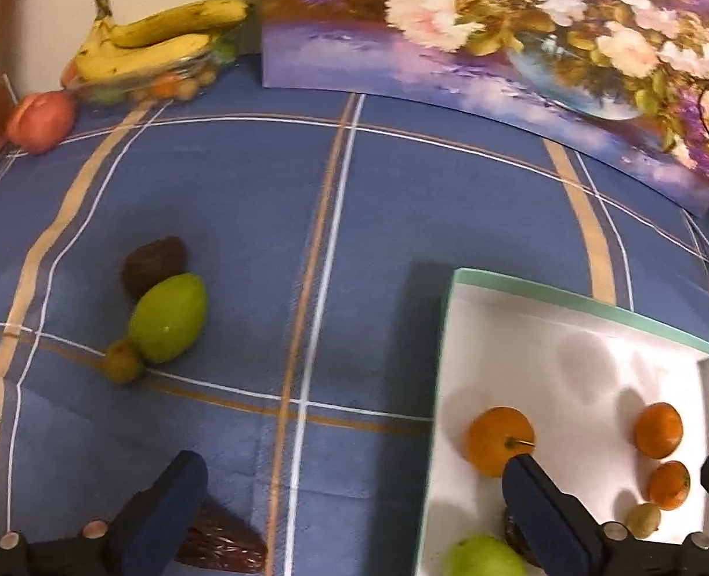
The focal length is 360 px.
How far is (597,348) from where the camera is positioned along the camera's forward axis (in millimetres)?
200

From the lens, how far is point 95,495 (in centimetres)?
13.2

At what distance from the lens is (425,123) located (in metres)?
0.295

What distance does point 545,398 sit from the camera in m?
0.181

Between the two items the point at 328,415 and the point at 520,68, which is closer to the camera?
the point at 328,415

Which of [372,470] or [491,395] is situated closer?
[372,470]

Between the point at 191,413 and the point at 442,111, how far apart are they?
1.073 feet

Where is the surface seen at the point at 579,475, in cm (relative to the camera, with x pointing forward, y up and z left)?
(15.8, -10.4, -13.6)

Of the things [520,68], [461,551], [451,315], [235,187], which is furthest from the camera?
[520,68]

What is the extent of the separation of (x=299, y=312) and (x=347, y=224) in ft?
0.219

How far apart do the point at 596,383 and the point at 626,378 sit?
0.114 feet

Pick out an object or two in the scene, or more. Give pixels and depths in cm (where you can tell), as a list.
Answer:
- long brown fruit [223, 544]: 11.7 cm
- red fruit [40, 121]
- dark brown fruit [154, 272]: 17.6 cm
- clear dish [141, 88]
- small olive fruit [123, 360]: 15.6 cm

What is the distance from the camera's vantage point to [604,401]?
182 millimetres

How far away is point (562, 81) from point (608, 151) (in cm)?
10.0

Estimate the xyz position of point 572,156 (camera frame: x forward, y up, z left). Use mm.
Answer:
(310, 150, -227)

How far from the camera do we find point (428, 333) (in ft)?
0.639

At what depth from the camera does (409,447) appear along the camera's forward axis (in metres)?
0.164

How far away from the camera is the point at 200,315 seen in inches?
6.79
